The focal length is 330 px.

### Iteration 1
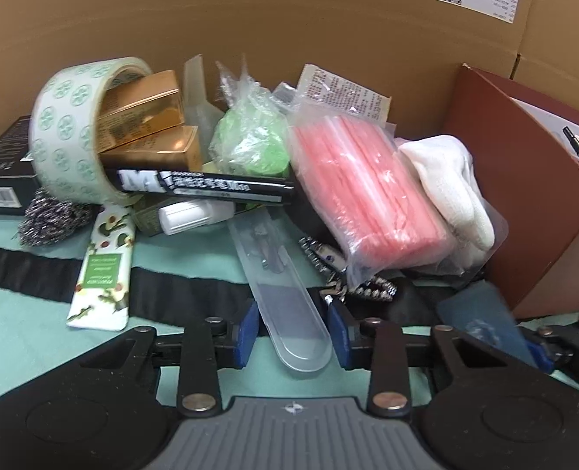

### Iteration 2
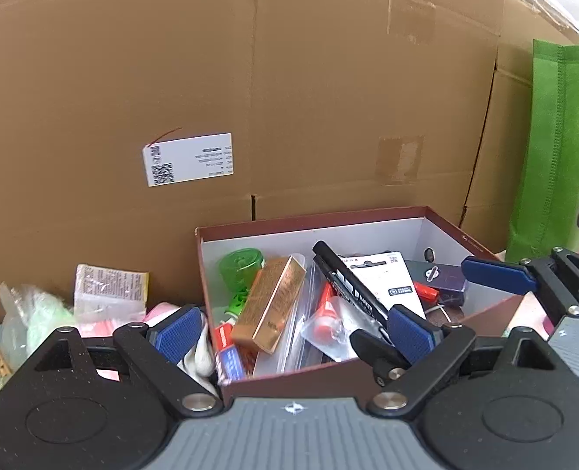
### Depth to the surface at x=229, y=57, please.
23.7 cm.

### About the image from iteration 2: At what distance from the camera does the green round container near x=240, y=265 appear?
30.9 cm.

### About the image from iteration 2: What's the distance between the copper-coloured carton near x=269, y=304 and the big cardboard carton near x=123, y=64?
22.6 cm.

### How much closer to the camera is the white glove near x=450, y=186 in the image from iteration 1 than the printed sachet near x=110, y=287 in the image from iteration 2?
13.8 cm.

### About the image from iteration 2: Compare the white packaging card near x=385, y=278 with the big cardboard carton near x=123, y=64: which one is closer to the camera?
The big cardboard carton.

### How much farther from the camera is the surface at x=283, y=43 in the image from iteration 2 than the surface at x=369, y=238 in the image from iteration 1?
10.1 cm.

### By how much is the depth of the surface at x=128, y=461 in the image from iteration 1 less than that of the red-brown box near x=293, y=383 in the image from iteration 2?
13.7 cm.

